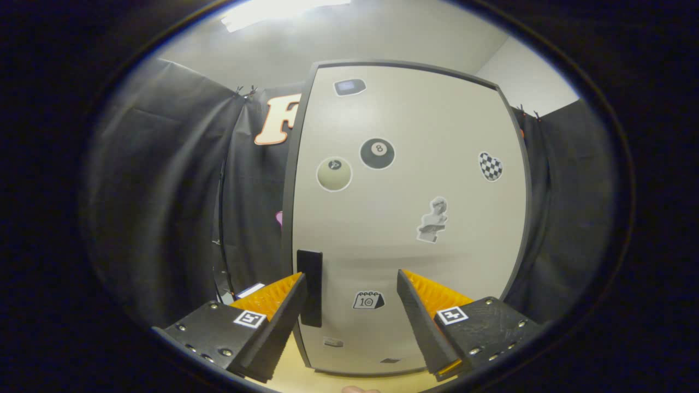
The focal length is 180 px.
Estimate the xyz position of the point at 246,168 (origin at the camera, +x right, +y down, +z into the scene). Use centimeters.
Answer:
(-49.0, -18.5, 69.7)

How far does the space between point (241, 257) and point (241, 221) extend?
203 mm

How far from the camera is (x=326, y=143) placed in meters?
0.200

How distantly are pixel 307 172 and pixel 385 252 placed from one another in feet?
0.449

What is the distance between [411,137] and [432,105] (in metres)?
0.074

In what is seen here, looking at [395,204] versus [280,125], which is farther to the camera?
[280,125]

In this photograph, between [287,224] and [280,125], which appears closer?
[287,224]

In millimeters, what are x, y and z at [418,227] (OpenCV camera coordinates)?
(71, 31, 188)

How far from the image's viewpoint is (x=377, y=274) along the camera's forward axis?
0.187 m

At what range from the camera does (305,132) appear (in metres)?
0.203

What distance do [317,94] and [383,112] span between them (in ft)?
0.328

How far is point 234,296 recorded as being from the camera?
0.704m

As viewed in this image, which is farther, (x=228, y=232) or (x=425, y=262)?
(x=228, y=232)

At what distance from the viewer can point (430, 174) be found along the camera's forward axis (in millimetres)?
189

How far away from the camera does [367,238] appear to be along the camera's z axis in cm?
19.1

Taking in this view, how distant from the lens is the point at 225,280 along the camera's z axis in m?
0.701

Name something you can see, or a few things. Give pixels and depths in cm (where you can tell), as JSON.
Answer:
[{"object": "small white card", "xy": [250, 290]}, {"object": "pale cabinet door", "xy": [415, 218], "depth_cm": 18.8}, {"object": "light wooden tabletop", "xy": [295, 376]}]

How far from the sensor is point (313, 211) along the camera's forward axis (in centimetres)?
19.7
